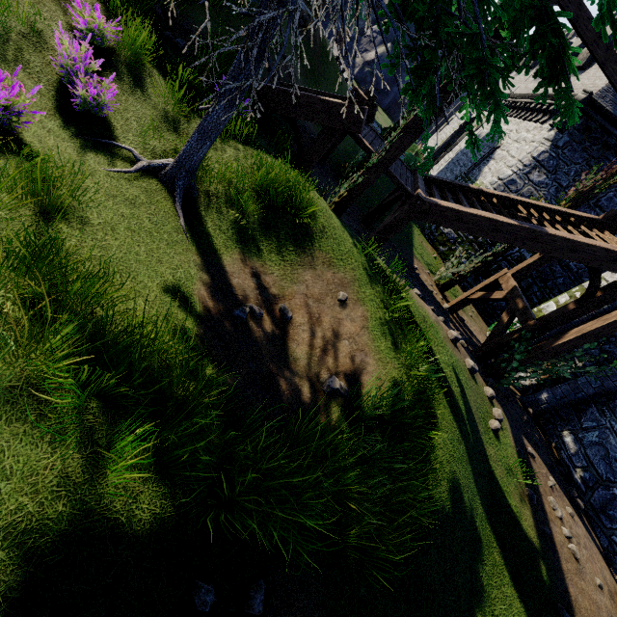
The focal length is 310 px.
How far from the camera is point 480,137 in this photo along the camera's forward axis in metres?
22.9

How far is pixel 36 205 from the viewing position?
2.89m

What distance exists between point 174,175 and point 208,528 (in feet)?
14.5

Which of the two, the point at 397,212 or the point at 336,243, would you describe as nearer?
the point at 336,243

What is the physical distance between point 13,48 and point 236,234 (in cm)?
367

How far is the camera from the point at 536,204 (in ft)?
31.2

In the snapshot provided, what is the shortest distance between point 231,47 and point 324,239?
3215 mm

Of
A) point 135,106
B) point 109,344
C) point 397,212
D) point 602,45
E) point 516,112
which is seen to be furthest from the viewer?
point 516,112

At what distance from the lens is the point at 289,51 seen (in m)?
10.9

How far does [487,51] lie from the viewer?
2693 millimetres

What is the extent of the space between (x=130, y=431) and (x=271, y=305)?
2655 millimetres

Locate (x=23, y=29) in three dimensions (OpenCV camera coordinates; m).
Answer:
(-3.95, -3.87, 4.28)

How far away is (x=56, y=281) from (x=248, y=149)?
14.1 feet

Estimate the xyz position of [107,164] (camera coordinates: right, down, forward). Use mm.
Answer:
(-2728, -1956, 4188)

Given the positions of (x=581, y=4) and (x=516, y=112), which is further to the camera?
(x=516, y=112)

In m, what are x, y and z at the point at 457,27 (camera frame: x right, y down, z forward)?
(1.38, -2.60, 2.86)

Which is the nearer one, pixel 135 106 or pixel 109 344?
pixel 109 344

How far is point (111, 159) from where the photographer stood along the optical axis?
427cm

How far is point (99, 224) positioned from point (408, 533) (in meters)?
5.15

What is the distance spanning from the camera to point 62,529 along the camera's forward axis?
6.31 feet

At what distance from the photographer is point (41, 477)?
6.46 feet

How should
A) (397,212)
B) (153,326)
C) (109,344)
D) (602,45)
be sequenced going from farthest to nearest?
(602,45) → (397,212) → (153,326) → (109,344)

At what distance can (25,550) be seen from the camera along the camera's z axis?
1801 millimetres
